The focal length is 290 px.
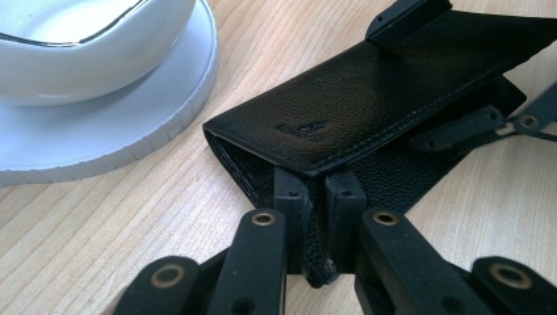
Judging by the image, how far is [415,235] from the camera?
65 millimetres

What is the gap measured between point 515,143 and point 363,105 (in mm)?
141

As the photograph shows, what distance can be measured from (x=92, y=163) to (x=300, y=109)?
10.3cm

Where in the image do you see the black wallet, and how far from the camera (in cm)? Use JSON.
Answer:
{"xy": [367, 112], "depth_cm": 10.7}

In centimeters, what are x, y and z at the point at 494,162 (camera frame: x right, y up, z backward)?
(13.5, -0.3, -17.7)

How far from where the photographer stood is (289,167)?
8.8 centimetres

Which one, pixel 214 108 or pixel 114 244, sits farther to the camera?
pixel 214 108

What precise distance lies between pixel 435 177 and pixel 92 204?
183 millimetres

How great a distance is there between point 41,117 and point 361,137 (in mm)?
155

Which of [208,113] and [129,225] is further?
[208,113]

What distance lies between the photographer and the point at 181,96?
6.14 inches

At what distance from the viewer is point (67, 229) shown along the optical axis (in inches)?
5.25

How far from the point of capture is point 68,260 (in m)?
0.128

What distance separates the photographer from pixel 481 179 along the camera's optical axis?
0.560 ft

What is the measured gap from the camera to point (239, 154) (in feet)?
0.454

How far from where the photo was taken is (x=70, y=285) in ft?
0.407

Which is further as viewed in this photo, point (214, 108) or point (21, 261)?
point (214, 108)

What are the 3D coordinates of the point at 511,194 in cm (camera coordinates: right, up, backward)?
(13.9, -2.2, -16.8)
